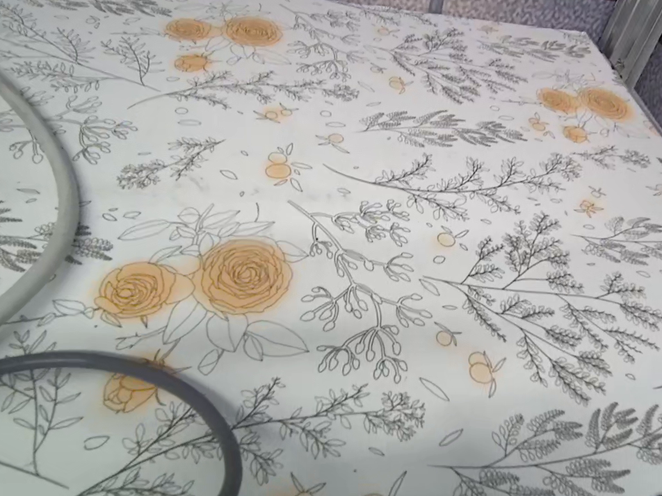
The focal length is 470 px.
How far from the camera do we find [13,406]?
17.2 centimetres

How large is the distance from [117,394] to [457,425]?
0.121 metres

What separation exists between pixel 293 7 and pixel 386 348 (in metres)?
0.283

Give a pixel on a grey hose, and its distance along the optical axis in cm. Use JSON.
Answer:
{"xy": [139, 372], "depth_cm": 18.0}

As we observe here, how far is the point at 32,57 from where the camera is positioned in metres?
0.301

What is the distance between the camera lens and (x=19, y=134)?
0.848 feet

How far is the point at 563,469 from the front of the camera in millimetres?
160

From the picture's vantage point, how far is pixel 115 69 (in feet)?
0.985

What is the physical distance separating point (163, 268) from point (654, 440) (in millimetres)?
212

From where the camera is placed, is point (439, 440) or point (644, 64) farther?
point (644, 64)

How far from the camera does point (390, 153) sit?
26.9cm

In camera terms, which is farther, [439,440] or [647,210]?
[647,210]

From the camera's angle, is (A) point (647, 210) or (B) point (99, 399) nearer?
(B) point (99, 399)

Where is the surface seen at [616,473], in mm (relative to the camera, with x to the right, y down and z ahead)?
(108, 80, 159)

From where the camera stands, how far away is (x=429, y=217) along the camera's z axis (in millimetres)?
238

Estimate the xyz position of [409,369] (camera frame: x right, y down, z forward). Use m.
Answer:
(0.033, 0.046, 0.183)

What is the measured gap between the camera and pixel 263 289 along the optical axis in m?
0.206

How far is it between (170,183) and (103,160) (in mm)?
35
